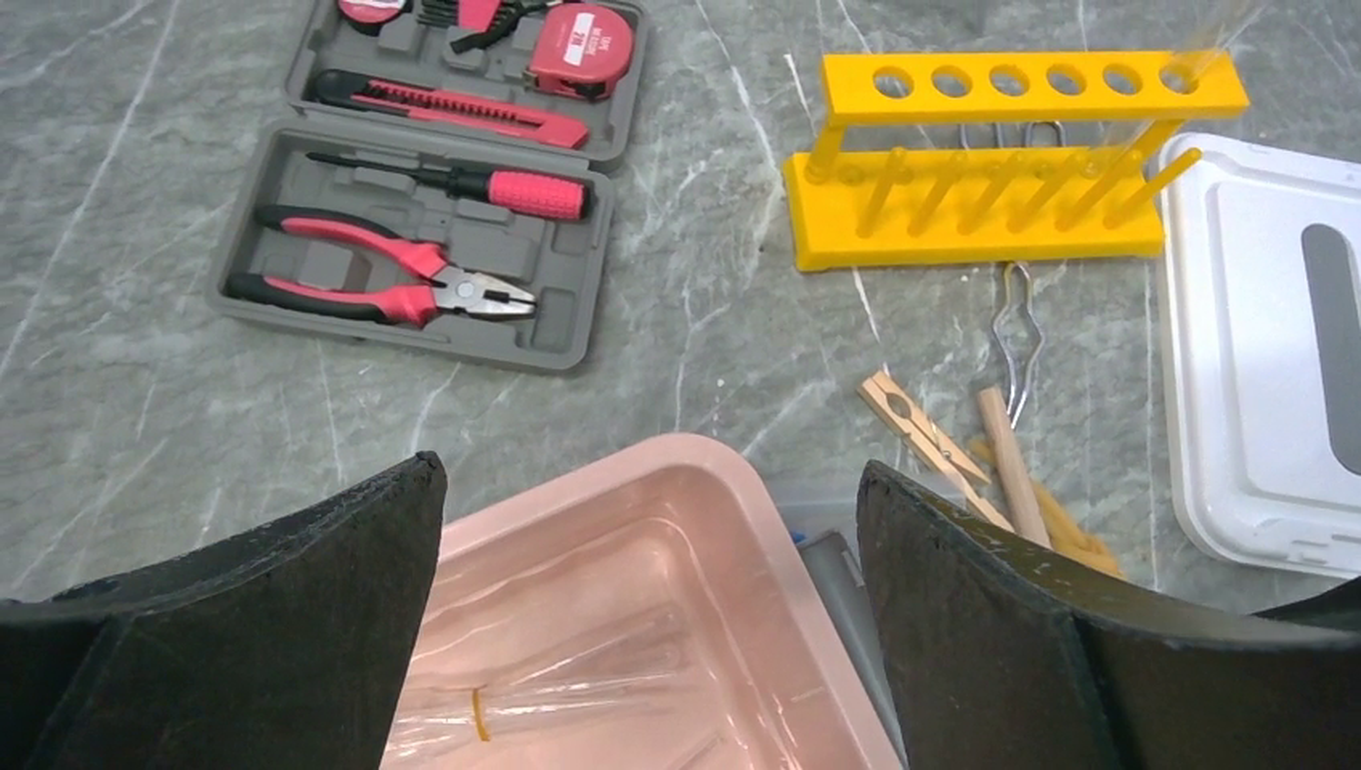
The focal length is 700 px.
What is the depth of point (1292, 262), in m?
0.449
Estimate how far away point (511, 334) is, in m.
0.372
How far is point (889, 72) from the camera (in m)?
0.360
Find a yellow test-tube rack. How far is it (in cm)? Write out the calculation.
Location: (894, 217)
Edge pixels: (785, 163), (1197, 154)
Size in the image = √((1197 - 785)² + (163 - 154)²) = 412 px
Real size ≈ 22.4 cm
Depth = focal length · real size / size in the image = 700 · 22.4 / 412 = 38.1 cm
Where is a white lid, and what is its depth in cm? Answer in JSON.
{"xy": [1259, 279], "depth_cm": 44.3}
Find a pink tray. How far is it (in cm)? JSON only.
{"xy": [654, 530], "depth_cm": 34.8}
